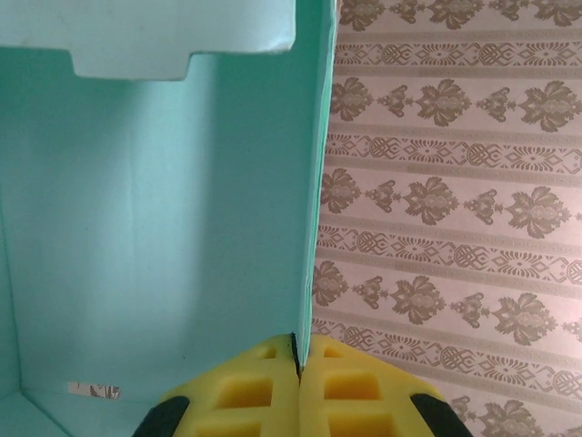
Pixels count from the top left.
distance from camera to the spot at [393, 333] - 507mm
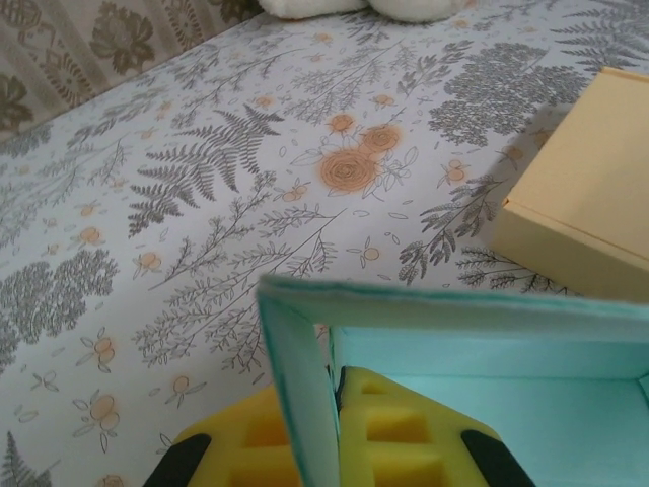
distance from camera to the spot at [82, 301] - 251mm
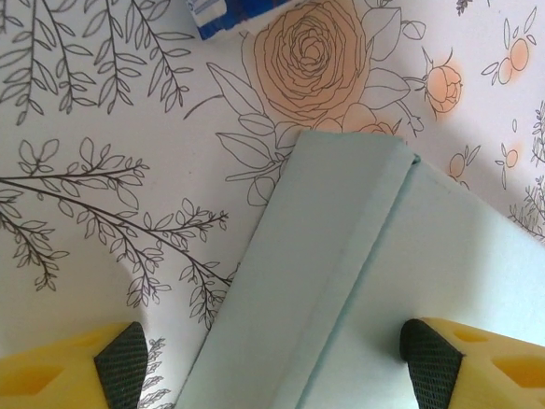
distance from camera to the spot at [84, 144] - 82mm
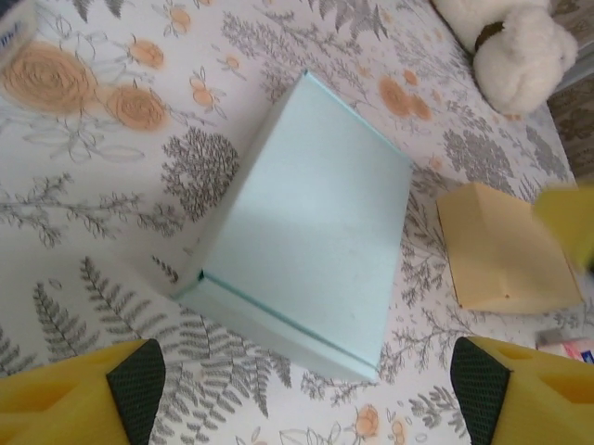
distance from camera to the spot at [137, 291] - 166mm
